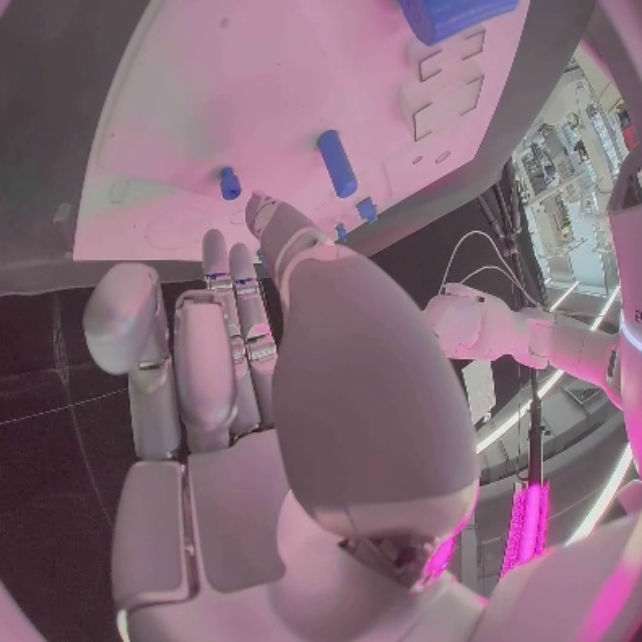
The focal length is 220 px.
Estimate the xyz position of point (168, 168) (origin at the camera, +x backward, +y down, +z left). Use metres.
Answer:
(-0.106, -0.079, 0.099)

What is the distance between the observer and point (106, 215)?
0.104m

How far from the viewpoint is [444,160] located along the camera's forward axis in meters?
0.251

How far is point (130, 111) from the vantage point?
0.060 meters

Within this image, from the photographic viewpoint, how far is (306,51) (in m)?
0.079

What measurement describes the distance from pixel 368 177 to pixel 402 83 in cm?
11.6

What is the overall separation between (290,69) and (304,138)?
5.7 centimetres

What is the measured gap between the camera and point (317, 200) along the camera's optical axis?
24.1cm

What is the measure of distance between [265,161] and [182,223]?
0.294ft

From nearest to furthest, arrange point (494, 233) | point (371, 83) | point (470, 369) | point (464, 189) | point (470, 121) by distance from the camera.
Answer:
point (371, 83) < point (470, 121) < point (464, 189) < point (494, 233) < point (470, 369)

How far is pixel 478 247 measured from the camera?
651 millimetres

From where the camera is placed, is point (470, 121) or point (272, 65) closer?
point (272, 65)

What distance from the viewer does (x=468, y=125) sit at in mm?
188

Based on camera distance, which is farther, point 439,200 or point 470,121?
point 439,200

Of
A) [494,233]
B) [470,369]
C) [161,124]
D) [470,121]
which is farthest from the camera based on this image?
[470,369]

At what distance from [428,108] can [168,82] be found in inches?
6.71

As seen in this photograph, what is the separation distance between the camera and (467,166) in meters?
0.315

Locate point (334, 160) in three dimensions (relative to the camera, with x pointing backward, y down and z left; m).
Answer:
(-0.131, -0.086, -0.010)

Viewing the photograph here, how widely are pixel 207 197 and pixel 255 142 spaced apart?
0.059 m

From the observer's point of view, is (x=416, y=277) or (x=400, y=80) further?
(x=416, y=277)

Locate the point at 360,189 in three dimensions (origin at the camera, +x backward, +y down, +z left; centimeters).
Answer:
(-24.9, -12.9, -5.0)

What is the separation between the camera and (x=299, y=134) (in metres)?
0.136

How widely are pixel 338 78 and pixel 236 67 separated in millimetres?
64
